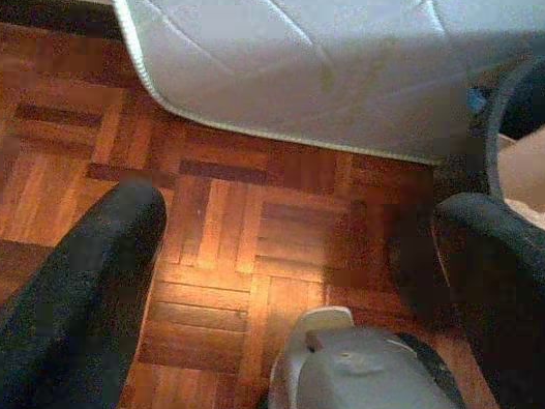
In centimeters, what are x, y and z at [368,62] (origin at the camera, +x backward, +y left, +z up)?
(-42.8, -9.9, 14.6)

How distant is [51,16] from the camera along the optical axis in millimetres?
625

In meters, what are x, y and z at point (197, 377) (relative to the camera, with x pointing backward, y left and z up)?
(-0.554, 0.098, -0.224)

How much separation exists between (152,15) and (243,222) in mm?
303

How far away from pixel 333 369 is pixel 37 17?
69.1cm

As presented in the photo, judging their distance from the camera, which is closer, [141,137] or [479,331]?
[479,331]

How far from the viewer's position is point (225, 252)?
1.956 feet

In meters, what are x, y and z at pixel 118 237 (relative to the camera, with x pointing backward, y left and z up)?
(-0.074, 0.027, -0.006)

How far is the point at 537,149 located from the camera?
1.395ft

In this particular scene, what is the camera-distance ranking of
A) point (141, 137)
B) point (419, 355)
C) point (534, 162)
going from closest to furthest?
point (419, 355), point (534, 162), point (141, 137)

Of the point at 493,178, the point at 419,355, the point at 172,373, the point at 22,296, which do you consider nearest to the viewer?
the point at 22,296

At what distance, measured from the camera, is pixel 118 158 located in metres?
0.615

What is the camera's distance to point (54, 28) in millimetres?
646

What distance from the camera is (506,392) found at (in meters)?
0.075

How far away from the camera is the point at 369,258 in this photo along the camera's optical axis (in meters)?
0.603

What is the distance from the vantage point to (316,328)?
24.8 centimetres

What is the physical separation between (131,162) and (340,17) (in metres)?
0.376

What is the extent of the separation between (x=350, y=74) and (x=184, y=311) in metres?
0.370

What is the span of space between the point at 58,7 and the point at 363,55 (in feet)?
1.554

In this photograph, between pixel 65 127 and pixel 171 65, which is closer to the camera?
pixel 171 65

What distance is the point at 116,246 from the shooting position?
7.2 cm

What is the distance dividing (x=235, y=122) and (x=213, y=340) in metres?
0.300
